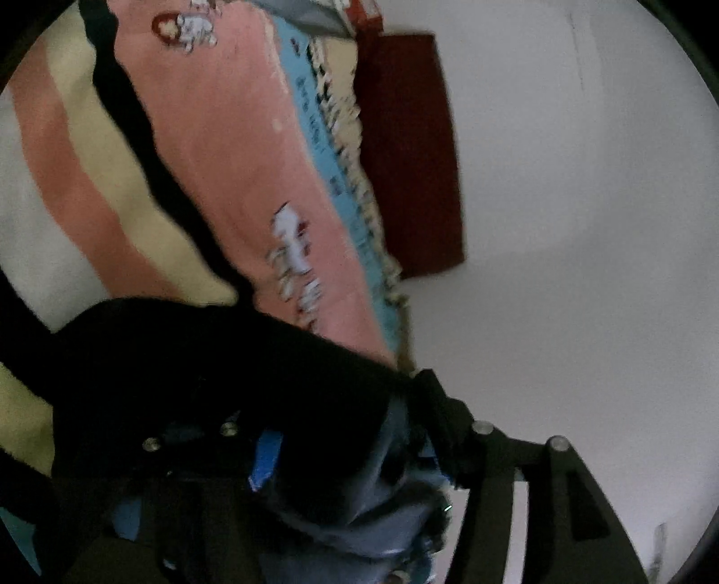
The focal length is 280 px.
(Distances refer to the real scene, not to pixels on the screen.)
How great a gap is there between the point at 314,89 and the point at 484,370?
1422 millimetres

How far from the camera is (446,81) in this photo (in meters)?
1.011

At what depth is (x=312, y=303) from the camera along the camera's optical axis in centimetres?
54.1

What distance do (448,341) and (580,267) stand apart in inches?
47.15

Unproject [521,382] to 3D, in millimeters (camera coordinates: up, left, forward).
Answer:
(-393, -823, 1144)

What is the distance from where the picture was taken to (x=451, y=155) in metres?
1.238

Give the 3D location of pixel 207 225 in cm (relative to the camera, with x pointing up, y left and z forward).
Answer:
(7.4, 14.0, 22.7)

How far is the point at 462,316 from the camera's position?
1539 millimetres

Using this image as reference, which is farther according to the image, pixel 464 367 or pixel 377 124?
pixel 464 367

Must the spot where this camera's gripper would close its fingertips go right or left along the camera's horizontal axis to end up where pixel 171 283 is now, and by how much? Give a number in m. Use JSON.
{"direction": "left", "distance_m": 0.142}

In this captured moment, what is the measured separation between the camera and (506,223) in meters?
1.592

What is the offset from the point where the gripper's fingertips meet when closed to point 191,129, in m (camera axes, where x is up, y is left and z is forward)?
(0.206, 0.161, 0.064)

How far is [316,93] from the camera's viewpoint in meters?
0.694

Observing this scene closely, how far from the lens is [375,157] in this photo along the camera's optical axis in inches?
48.56

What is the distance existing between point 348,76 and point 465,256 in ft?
4.501

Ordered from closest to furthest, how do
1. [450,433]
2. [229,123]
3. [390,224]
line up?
1. [450,433]
2. [229,123]
3. [390,224]

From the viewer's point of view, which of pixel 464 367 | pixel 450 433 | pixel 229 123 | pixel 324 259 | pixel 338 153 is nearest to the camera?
pixel 450 433

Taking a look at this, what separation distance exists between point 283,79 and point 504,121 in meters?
1.314

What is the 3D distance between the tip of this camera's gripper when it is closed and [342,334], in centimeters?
58.0

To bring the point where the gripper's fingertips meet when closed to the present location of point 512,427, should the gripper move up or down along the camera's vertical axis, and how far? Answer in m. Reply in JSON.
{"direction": "down", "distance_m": 0.530}

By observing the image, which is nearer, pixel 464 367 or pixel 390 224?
pixel 464 367

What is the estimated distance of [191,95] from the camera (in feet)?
0.606

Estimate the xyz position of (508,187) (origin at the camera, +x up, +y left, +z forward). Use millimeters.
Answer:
(721, -952, 1410)

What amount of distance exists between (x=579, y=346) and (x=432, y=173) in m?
1.252

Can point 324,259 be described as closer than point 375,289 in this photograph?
Yes

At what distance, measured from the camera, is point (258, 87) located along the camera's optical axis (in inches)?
13.08

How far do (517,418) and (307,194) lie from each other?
124.4cm
